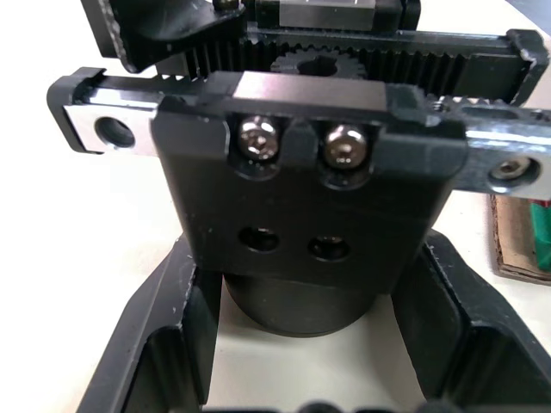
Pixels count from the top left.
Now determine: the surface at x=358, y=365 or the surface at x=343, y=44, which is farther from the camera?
surface at x=358, y=365
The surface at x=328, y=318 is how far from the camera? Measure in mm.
77
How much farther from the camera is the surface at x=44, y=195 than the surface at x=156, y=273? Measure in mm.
50
